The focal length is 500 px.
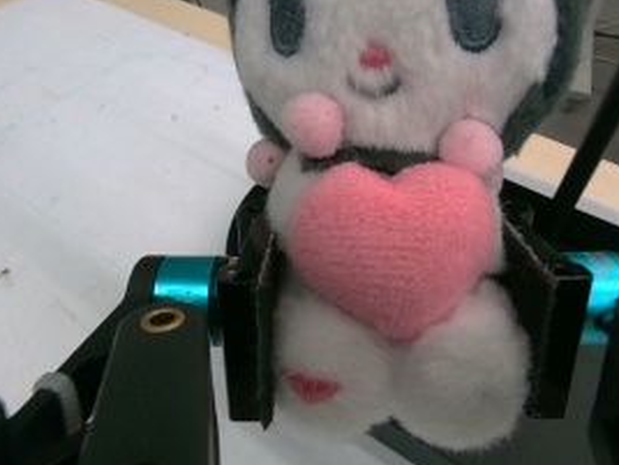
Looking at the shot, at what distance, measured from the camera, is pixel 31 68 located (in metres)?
0.42

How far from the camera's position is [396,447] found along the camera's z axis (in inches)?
8.47

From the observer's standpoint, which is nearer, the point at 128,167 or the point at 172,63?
the point at 128,167

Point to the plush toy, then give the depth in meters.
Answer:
(393,146), 0.078 meters

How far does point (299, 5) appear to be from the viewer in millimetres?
74

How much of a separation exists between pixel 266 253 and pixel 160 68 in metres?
0.38

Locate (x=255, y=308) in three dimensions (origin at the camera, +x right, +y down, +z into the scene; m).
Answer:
(-0.008, 0.011, 0.074)

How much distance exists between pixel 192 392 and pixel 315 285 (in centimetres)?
2.7

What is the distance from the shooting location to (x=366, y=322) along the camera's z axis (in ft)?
0.25

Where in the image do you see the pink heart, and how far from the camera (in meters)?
[398,246], 0.072 meters

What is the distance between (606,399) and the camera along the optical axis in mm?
72

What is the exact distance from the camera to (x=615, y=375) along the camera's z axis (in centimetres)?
7.0

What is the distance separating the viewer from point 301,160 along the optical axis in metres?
0.08

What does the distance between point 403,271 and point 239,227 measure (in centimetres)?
20.8

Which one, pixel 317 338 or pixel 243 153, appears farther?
pixel 243 153

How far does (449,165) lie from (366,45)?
2.2cm

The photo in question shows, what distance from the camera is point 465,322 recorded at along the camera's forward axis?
77 mm

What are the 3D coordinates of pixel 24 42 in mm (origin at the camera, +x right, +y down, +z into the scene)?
(-256, -170, 451)

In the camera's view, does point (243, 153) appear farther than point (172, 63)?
No
